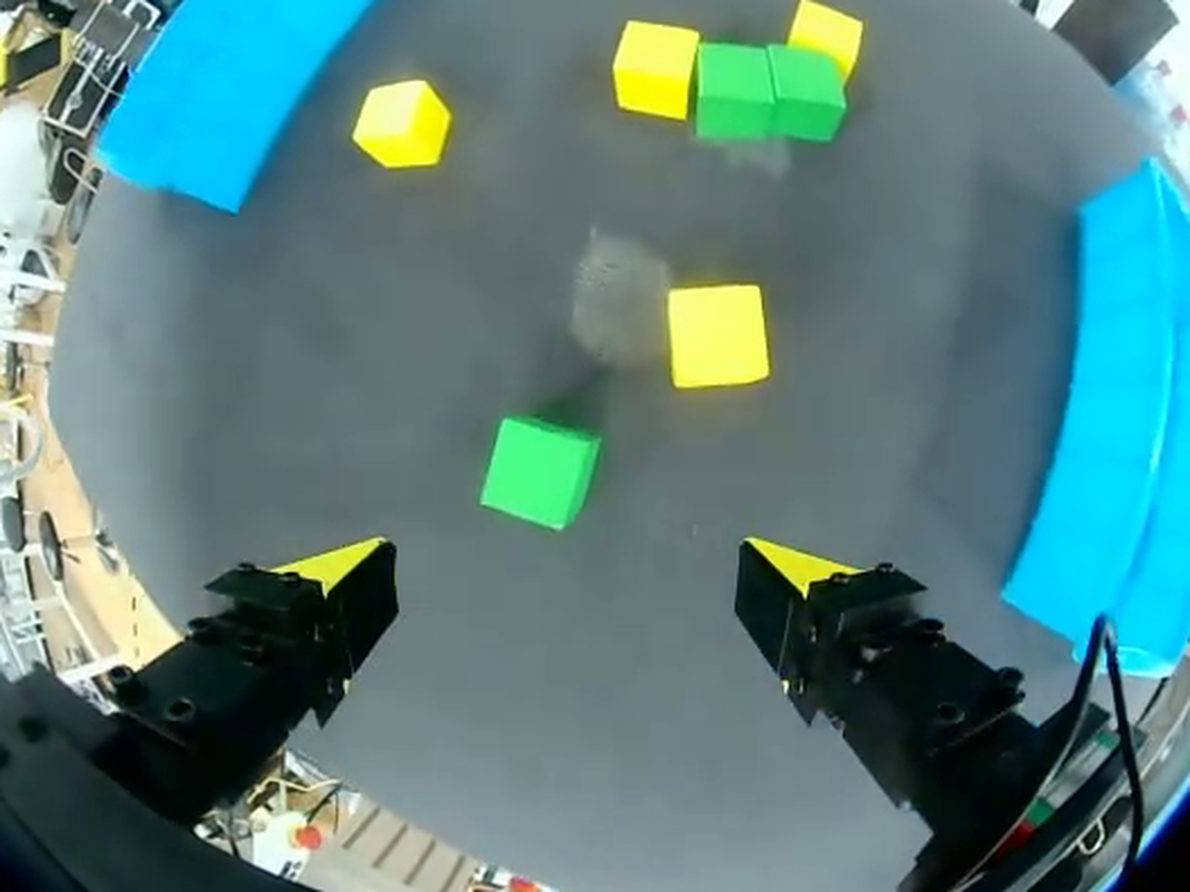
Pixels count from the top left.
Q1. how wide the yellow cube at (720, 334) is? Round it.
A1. 3 cm

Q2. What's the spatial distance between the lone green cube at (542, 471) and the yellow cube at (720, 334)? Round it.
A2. 7 cm

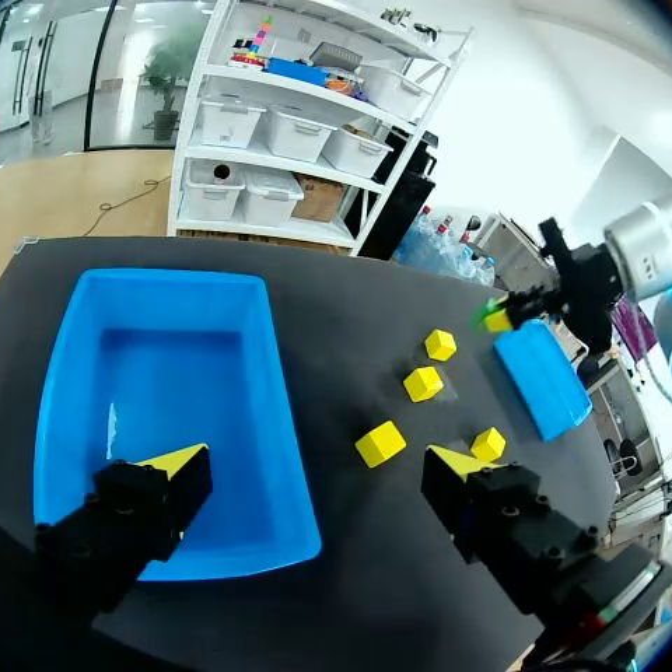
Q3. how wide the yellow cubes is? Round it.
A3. 4 cm

